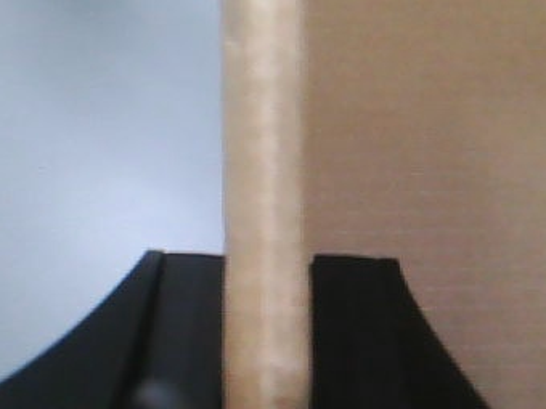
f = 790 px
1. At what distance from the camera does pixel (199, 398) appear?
Close to 3.7 inches.
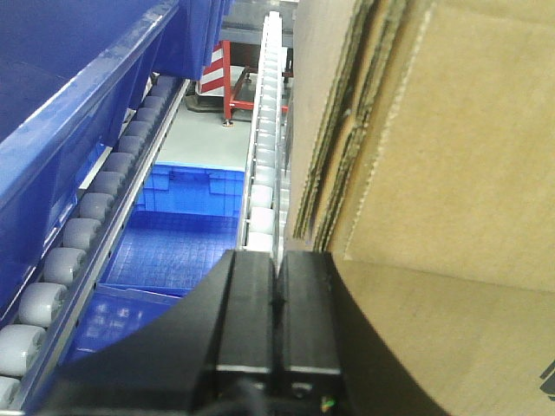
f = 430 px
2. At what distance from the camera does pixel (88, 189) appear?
Close to 17.7 inches.
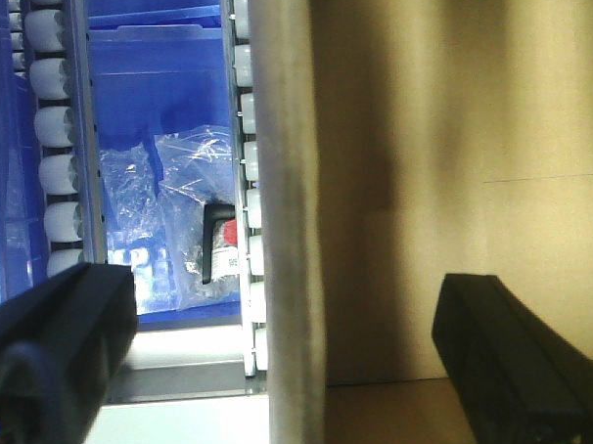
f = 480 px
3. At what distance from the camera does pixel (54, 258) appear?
Close to 14.4 inches.
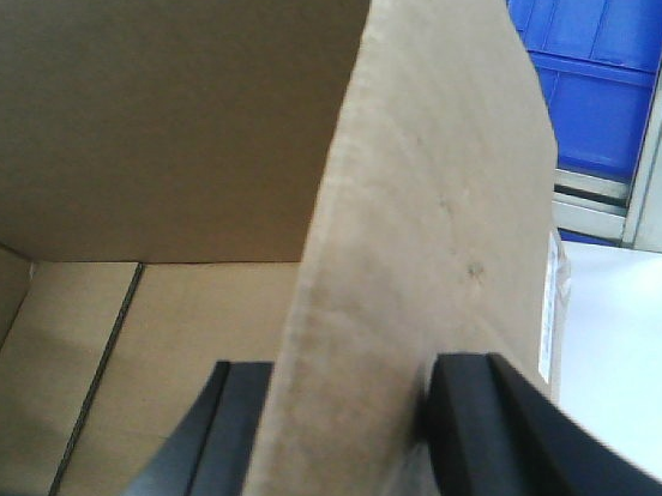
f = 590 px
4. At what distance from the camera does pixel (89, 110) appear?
Close to 9.6 inches.
